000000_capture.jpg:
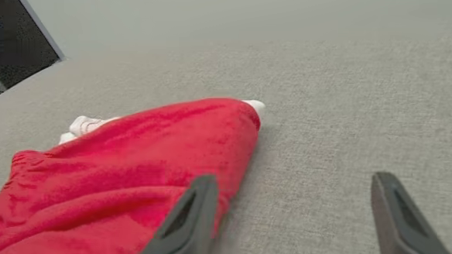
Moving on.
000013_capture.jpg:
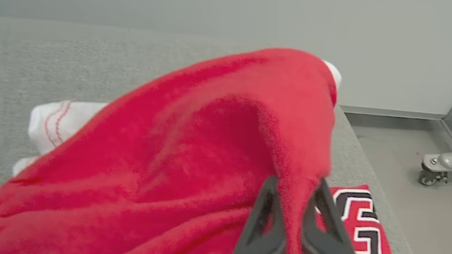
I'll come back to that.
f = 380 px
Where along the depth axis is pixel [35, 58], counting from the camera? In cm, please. 31.0 cm
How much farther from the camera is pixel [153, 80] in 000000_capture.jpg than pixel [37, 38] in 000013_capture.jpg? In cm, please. 7.9 cm
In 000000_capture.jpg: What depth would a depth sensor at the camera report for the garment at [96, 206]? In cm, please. 18.0 cm
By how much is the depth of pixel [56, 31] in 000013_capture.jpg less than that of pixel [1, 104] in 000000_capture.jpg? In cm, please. 20.8 cm
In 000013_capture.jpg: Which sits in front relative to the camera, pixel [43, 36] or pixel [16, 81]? pixel [16, 81]
